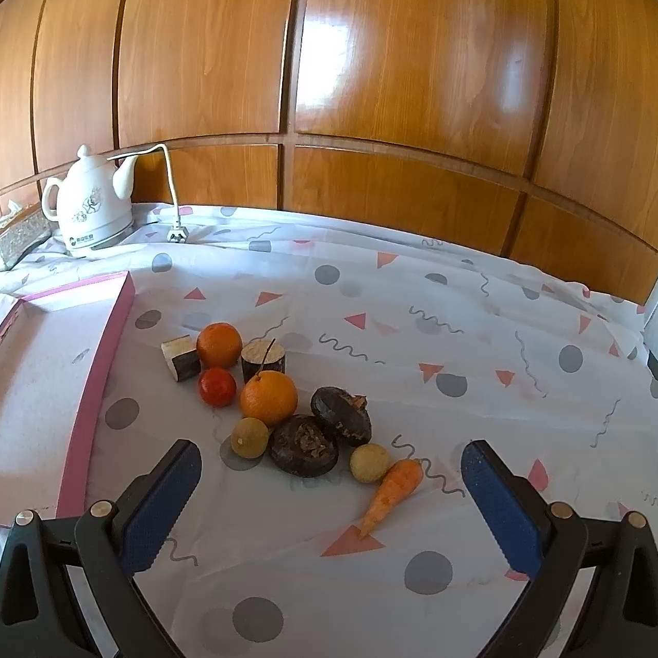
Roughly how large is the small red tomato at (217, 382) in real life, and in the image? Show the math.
Real size ~ 2.9 cm
Edge pixels: (217, 367), (217, 407)
Size in pixels = 407 - 367 = 40 px
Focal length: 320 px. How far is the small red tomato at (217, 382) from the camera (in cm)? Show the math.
Depth = focal length * real size / size in pixels = 320 * 2.9 / 40 = 23.2 cm
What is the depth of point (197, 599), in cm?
11.9
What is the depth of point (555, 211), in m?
0.38
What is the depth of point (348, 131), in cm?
38.8
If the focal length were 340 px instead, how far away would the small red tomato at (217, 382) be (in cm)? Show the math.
Depth = focal length * real size / size in pixels = 340 * 2.9 / 40 = 24.6 cm
